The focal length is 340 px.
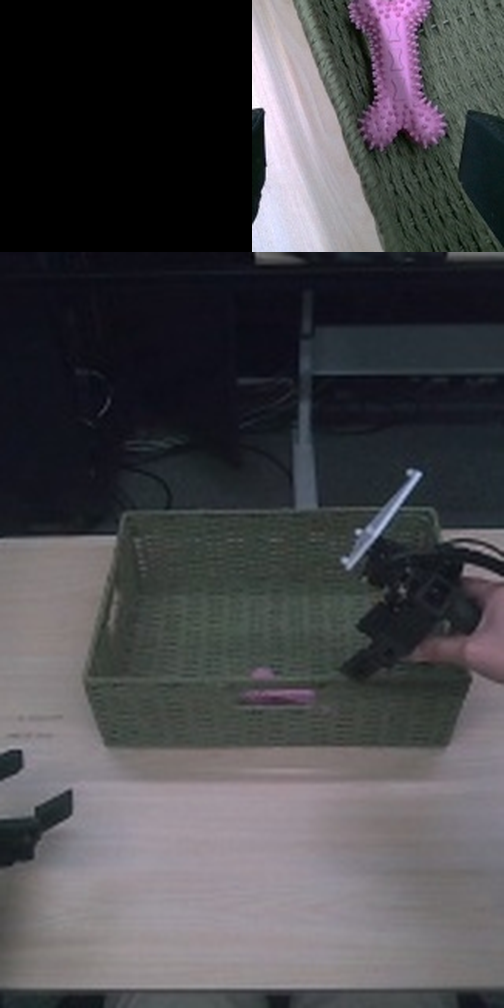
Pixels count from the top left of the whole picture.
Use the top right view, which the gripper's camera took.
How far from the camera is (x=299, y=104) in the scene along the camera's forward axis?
0.845ft

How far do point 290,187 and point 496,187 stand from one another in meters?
0.191

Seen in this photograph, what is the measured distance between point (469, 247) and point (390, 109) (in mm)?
110

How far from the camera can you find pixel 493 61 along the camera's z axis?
0.857 feet

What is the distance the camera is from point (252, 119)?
90mm

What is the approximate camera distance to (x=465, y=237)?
0.246 meters

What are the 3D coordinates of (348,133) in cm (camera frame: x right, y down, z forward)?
(-1.2, 0.3, 13.5)

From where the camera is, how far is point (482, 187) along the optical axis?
95mm

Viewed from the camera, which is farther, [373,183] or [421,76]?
[421,76]

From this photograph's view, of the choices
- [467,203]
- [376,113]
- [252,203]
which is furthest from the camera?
[467,203]

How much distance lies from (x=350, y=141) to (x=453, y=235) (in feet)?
0.476

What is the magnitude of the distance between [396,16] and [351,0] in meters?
0.036

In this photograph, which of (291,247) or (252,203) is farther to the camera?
(291,247)

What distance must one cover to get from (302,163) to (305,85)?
0.060m

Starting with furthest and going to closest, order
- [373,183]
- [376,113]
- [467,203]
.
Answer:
[467,203] → [376,113] → [373,183]

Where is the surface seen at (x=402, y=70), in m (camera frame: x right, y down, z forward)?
(0.016, -0.038, 0.230)

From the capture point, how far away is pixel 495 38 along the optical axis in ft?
0.862

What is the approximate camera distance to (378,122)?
0.225 metres

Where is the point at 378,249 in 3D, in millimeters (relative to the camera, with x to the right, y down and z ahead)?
(-1, 88, 246)

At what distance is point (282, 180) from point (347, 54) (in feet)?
0.356

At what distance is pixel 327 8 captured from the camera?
26.2cm

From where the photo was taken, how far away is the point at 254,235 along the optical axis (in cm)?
24.6

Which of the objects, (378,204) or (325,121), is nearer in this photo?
(378,204)
